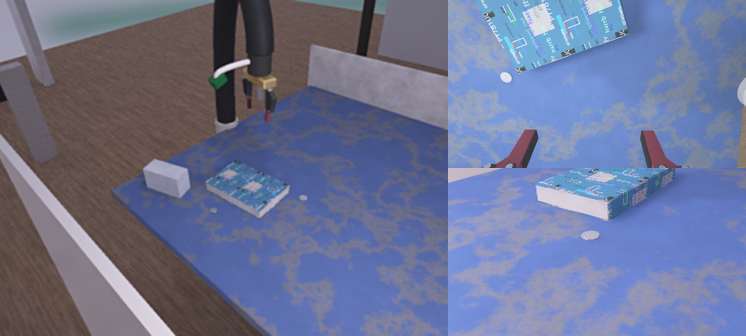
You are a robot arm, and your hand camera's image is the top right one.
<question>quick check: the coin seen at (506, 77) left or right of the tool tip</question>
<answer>Left.</answer>
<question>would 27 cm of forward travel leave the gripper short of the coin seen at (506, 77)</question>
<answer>No.</answer>
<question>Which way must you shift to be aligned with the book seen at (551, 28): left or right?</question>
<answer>Left.</answer>
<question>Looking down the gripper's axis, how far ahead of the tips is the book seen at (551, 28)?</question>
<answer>Approximately 18 cm.</answer>
